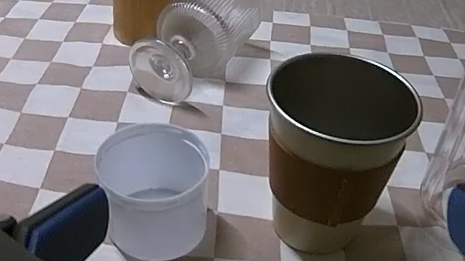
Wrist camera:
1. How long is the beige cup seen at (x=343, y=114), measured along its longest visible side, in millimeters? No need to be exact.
around 114 mm
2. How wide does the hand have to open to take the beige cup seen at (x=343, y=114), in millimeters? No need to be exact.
around 71 mm
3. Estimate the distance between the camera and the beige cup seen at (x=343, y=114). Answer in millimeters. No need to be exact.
around 314 mm
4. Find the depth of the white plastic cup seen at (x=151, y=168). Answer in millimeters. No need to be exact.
around 312 mm
